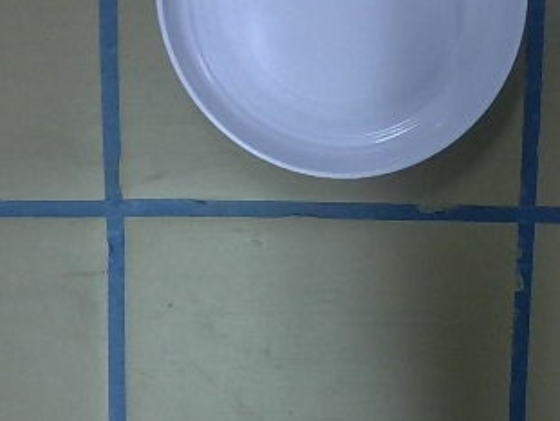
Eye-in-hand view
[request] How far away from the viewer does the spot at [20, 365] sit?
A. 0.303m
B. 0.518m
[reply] B
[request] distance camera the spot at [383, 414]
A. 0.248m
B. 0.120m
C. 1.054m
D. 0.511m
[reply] D
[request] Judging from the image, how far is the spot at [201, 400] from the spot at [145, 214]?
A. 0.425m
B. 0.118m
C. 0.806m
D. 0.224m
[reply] B
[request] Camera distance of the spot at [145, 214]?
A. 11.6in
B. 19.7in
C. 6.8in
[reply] B
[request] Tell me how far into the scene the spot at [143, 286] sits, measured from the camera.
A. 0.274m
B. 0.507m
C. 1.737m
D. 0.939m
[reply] B
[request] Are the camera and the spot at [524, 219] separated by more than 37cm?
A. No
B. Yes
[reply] B
